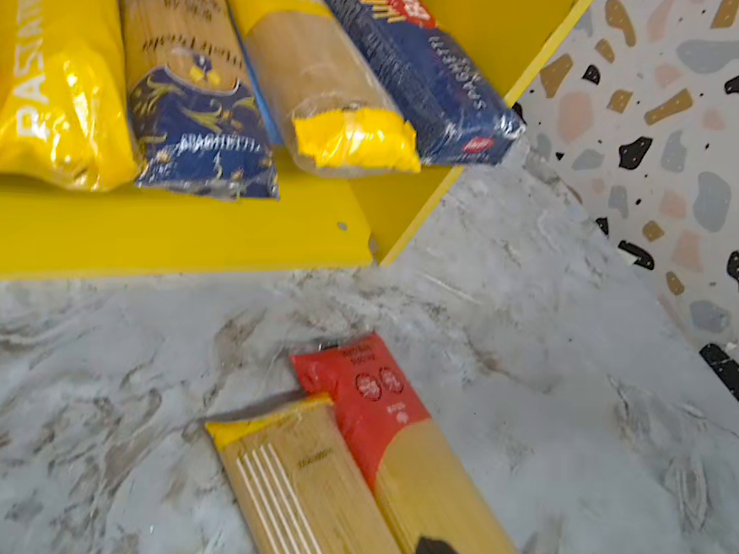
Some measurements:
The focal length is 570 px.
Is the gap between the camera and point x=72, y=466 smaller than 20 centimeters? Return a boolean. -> False
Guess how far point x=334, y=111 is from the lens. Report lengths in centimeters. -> It's roughly 33.5 centimeters from the lens.
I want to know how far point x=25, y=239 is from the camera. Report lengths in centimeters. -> Its depth is about 37.0 centimeters.
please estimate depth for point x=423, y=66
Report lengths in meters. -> Depth: 0.407 meters.
